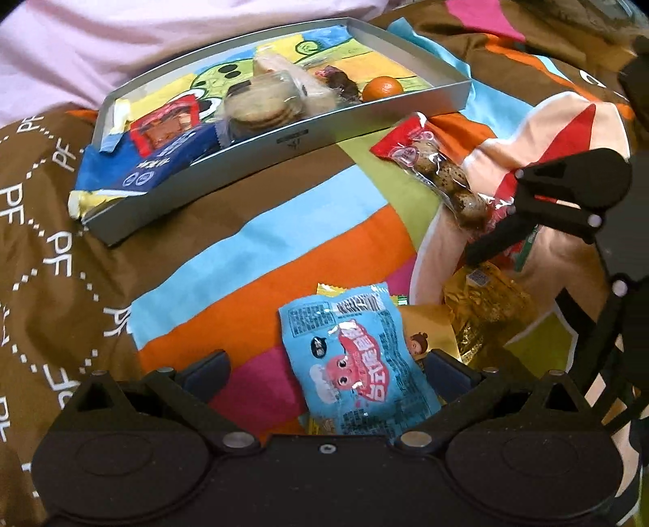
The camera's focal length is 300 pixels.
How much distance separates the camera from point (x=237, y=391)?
152mm.

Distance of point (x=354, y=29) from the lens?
309mm.

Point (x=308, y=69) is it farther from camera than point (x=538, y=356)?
Yes.

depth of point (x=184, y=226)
197mm.

